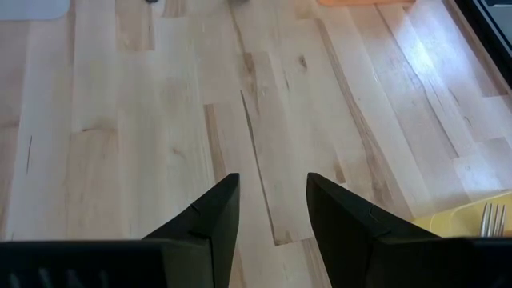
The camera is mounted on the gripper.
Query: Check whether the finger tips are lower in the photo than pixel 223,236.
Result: Nope.
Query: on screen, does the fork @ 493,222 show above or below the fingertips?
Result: Below.
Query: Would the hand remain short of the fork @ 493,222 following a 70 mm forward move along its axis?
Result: Yep.
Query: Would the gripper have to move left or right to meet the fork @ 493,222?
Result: Right.
